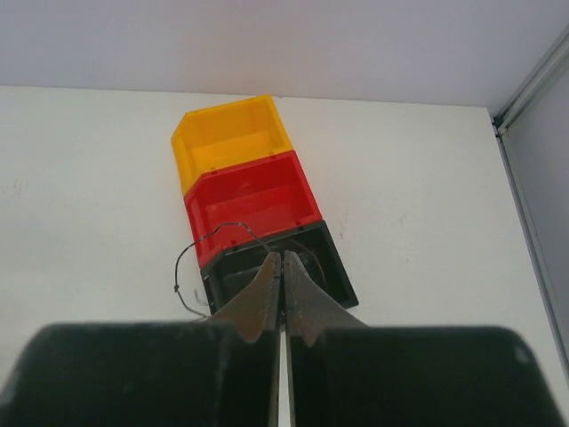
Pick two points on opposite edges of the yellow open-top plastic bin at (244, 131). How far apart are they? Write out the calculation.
Actual span ≈ 17.8 cm
Opposite edges: (175, 158), (277, 115)
Span in pixels = √((277 - 175)² + (158 - 115)²) = 111 px
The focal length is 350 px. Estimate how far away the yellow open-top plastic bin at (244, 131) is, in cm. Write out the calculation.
Distance from the camera = focal length × actual span / span in pixels = 350 × 17.8 / 111 = 56.1 cm
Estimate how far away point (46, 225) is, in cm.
53.7
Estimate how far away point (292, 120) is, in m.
0.64
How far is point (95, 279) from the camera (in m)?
0.50
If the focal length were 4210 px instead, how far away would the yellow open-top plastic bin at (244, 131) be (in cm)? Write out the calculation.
Distance from the camera = focal length × actual span / span in pixels = 4210 × 17.8 / 111 = 675.1 cm
